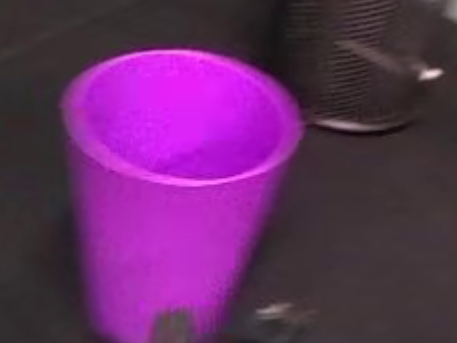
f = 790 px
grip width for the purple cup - 2.3 in
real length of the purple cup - 3.6 in
